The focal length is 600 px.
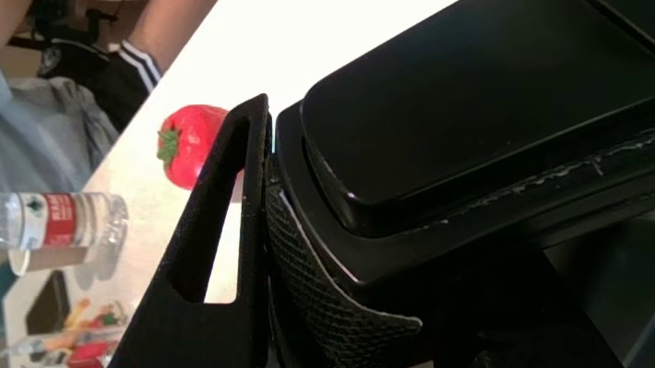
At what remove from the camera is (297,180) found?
0.098 meters

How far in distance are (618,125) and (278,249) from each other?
55mm

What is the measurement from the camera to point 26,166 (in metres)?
1.011

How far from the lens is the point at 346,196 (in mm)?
87

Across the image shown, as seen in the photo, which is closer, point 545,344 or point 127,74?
point 545,344

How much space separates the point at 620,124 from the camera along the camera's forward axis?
3.38 inches

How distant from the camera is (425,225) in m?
0.086

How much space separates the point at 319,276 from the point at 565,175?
38 mm

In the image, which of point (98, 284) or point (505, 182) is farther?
point (98, 284)

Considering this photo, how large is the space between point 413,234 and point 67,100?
113.2 centimetres

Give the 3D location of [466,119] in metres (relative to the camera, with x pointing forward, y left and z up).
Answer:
(0.091, -0.021, 0.010)

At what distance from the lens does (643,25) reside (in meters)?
0.095

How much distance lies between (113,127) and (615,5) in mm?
1104

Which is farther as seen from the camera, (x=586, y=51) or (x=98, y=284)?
(x=98, y=284)

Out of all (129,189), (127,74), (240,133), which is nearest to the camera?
(240,133)

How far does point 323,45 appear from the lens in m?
0.448

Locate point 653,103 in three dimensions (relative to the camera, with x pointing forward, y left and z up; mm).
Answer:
(86, -45, 11)

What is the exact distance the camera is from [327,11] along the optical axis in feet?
1.453

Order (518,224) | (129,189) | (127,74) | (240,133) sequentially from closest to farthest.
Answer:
(518,224) → (240,133) → (129,189) → (127,74)

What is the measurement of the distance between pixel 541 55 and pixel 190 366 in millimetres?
71

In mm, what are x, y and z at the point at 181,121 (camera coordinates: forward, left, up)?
(424, 106, 45)

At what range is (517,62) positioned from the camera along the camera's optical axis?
0.319 ft

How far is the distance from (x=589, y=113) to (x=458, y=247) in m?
0.027
